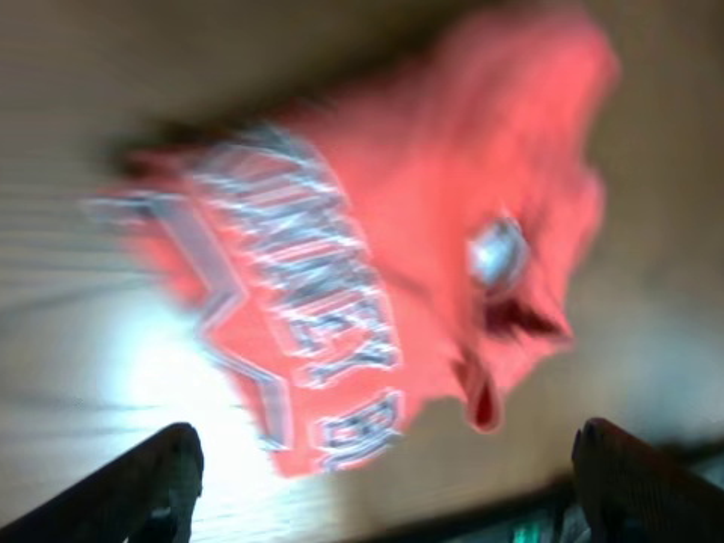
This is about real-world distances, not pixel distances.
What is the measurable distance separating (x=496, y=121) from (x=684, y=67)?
214 mm

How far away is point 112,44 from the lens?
0.742 feet

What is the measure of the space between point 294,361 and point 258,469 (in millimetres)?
113

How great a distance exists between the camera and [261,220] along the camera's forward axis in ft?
0.692

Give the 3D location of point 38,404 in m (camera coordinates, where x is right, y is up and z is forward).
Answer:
(-0.162, -0.067, 0.254)

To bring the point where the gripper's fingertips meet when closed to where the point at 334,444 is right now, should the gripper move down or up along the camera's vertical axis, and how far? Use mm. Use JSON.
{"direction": "down", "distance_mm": 55}

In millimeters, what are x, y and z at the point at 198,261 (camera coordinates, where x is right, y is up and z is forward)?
(-69, 4, 211)

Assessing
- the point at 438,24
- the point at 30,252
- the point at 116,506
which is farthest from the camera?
the point at 438,24

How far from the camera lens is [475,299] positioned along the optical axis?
250mm

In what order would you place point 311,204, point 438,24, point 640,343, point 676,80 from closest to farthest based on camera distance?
point 311,204 → point 438,24 → point 676,80 → point 640,343

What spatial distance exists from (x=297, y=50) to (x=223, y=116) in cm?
5.1

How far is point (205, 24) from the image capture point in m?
0.236

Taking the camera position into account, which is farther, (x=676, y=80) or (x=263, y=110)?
(x=676, y=80)

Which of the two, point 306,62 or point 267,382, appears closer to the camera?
point 267,382

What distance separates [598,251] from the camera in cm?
35.3

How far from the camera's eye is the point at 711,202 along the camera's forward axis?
0.381 metres

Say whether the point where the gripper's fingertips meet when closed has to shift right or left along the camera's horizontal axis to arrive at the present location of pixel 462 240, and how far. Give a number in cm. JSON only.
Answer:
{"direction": "right", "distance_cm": 4.5}

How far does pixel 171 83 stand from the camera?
0.779ft

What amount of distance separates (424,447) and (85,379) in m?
0.216

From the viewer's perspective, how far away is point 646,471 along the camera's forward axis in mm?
70

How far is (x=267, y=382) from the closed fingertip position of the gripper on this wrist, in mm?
148

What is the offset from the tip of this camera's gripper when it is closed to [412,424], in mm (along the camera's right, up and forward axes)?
(30, -71, 240)

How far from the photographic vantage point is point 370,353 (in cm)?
24.3

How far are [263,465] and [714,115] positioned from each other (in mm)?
413

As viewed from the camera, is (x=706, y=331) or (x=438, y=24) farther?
(x=706, y=331)

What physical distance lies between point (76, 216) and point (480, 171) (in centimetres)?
19.3

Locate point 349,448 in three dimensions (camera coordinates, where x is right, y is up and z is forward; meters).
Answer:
(-0.006, -0.094, 0.259)
